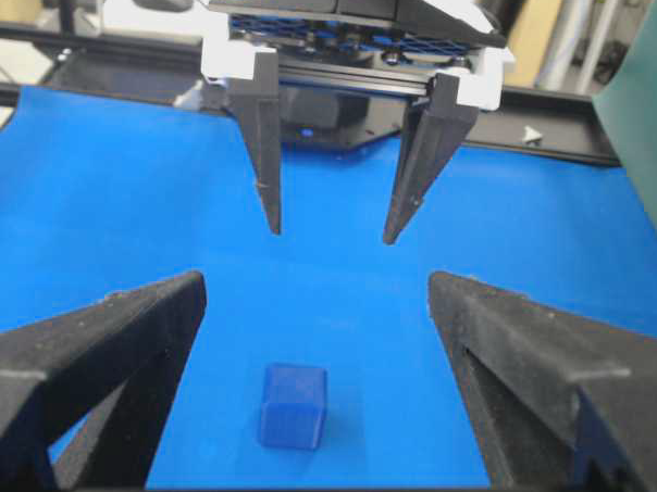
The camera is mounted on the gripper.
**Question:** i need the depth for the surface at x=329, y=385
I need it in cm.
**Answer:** approx. 49.8 cm

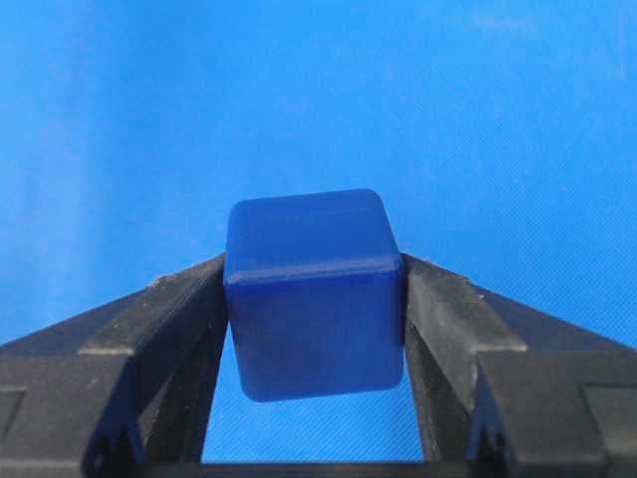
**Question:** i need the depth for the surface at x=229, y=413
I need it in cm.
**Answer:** approx. 23.0 cm

